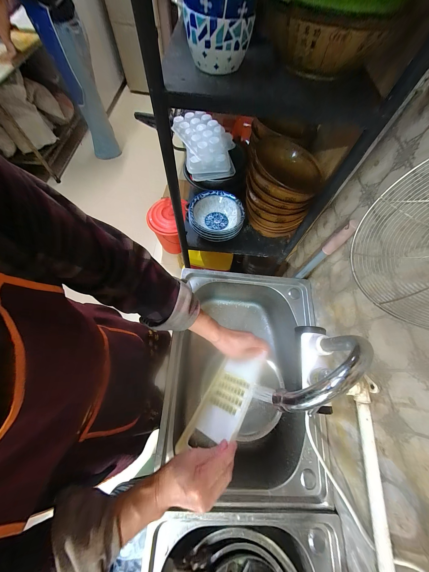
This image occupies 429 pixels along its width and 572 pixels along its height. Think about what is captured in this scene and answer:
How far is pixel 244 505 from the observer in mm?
414

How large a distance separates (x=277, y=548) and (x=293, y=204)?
32.88 inches

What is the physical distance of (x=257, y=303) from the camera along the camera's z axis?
744mm

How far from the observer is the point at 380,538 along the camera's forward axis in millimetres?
295

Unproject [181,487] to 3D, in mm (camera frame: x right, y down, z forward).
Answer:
(-49, 299, 283)

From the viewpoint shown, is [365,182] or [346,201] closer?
[365,182]

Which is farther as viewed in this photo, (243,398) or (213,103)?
(243,398)

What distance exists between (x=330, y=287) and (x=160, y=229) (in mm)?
1181

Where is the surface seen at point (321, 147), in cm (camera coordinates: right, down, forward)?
(33.3, -43.3, 59.4)

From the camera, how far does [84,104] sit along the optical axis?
5.637ft

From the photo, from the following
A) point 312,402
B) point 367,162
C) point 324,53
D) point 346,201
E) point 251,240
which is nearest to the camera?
point 312,402

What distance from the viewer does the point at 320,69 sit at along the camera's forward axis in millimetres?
308

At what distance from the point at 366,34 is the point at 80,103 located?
7.955ft

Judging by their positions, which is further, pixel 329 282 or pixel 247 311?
pixel 247 311

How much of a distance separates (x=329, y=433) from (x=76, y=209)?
678 mm

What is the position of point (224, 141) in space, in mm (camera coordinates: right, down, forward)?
(30, -449, 591)

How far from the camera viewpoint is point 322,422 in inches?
18.82

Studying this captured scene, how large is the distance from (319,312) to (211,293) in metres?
0.344

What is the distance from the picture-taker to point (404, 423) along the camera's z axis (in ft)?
0.953

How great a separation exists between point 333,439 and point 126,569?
0.861 meters

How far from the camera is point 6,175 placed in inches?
6.95

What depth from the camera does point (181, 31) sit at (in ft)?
0.970

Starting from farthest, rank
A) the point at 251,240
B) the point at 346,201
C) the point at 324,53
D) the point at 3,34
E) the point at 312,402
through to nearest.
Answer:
1. the point at 3,34
2. the point at 251,240
3. the point at 346,201
4. the point at 324,53
5. the point at 312,402
